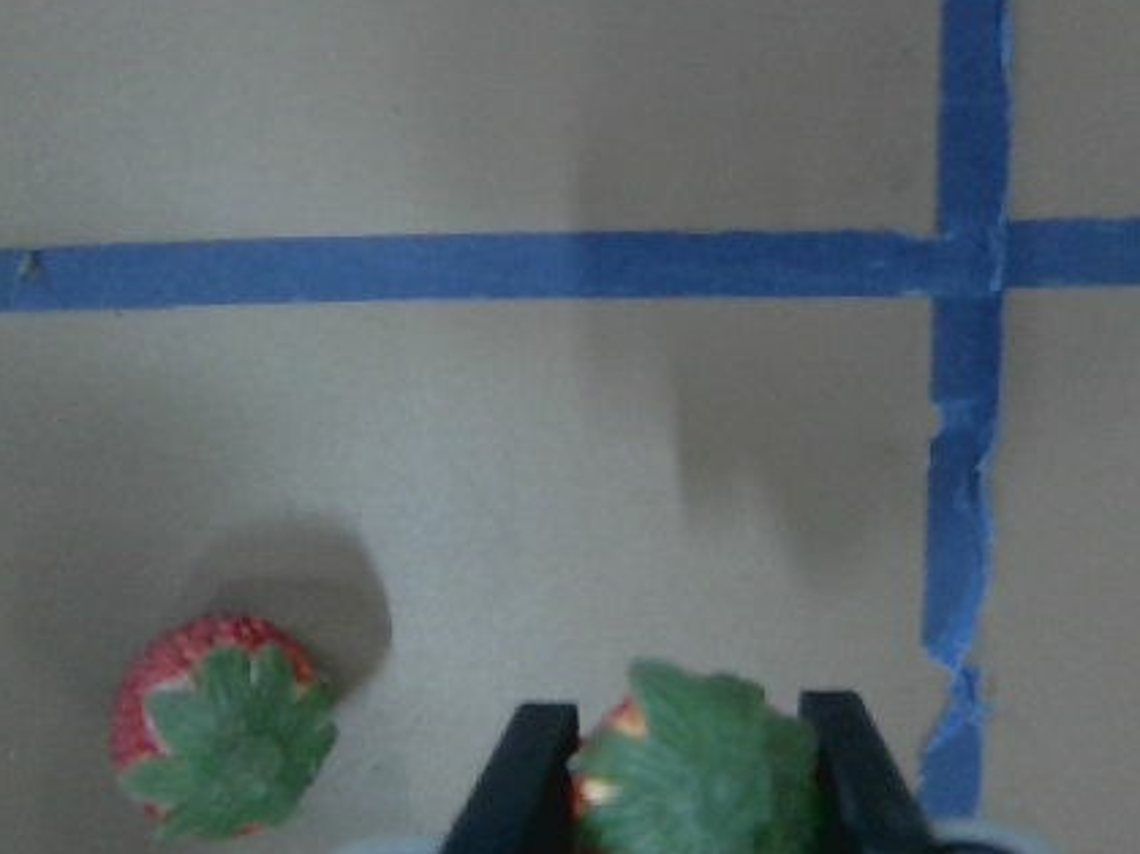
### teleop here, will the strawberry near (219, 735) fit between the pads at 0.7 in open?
no

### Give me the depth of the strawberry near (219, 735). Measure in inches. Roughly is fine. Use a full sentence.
The estimated depth of the strawberry near (219, 735) from the camera is 7 in.

